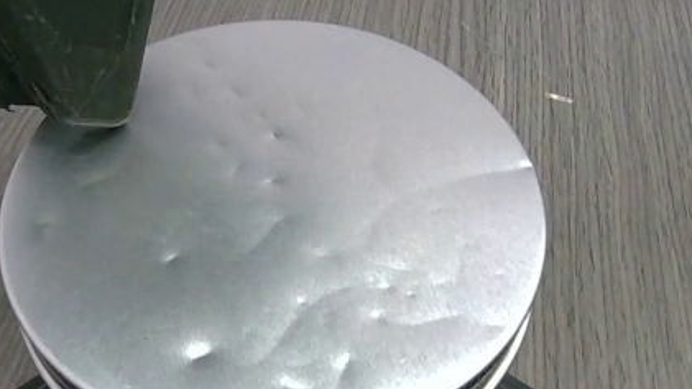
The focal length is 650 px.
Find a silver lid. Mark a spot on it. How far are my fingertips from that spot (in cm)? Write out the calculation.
Where the fingertips would meet: pixel (284, 369), depth ≈ 14.9 cm
Silver lid: pixel (291, 261), depth ≈ 8.9 cm
Forward = object depth - fingertip depth = 8.9 - 14.9 = -6.0 cm
Right of the fingertips ≈ 0.2 cm
Down from the fingertips ≈ -2.2 cm
Total distance = √(forward² + right² + down²) = √((-6.0)² + 0.2² + (-2.2)²) = 6.4 cm
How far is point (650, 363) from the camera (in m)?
0.157
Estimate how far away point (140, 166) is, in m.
0.098
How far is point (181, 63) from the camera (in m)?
0.111
